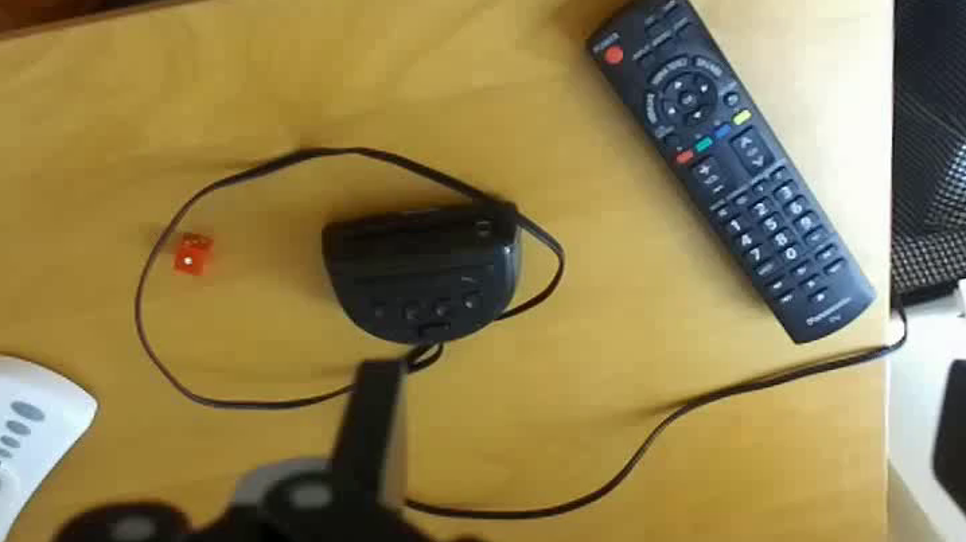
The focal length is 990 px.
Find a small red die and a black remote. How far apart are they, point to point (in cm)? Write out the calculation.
Small red die: at (193, 253), depth ≈ 52.3 cm
Black remote: at (735, 166), depth ≈ 50.8 cm
Gap in the image plane ≈ 28.7 cm
Depth gap = 52.3 - 50.8 = 1.5 cm
Straight-line distance = √(gap in the image plane² + depth gap²) = √(28.7² + 1.5²) = 28.7 cm
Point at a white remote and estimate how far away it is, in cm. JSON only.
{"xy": [4, 453], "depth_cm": 55.3}
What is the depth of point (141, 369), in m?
0.561
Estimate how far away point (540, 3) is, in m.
0.481
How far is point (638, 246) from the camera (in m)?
0.547
